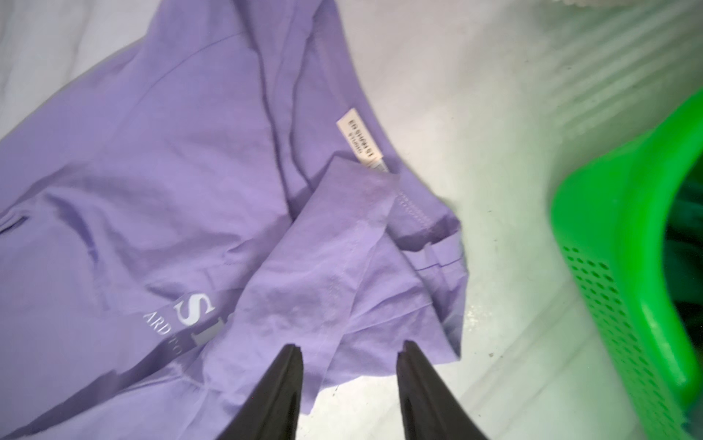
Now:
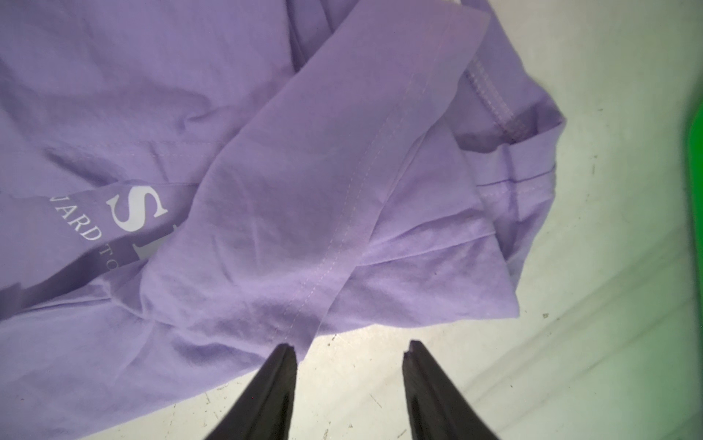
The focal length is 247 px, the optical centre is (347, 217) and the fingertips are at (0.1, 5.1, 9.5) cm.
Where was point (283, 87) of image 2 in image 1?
[285, 233]
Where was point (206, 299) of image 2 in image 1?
[245, 370]
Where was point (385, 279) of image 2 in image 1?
[364, 342]
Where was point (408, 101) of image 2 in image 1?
[359, 230]
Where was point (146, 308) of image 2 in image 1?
[207, 381]
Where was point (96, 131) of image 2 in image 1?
[174, 269]
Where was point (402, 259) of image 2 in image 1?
[374, 326]
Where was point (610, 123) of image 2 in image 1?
[499, 218]
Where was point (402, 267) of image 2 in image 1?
[375, 331]
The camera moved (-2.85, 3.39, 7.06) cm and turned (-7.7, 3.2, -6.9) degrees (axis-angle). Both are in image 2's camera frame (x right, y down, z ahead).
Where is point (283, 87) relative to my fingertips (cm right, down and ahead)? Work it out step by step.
Match in image 1: (285, 233)
Lens distortion: small, but non-square pixels can throw off triangulation
Depth ≈ 11.0 cm
Right of the camera ≈ -2.9 cm
Down from the camera ≈ -5.4 cm
From the fingertips = (right, down, depth) − fingertips = (-2.9, -5.4, 11.0) − (0.1, 5.1, 9.5) = (-3.0, -10.5, 1.5) cm
Between the fingers? no
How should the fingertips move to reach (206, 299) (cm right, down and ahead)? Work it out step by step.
Match in image 1: (245, 370)
Lens distortion: small, but non-square pixels can throw off triangulation
Depth ≈ 12.4 cm
Right of the camera ≈ -7.1 cm
Down from the camera ≈ 3.8 cm
From the fingertips = (right, down, depth) − fingertips = (-7.1, 3.8, 12.4) − (0.1, 5.1, 9.5) = (-7.2, -1.3, 2.9) cm
Between the fingers? no
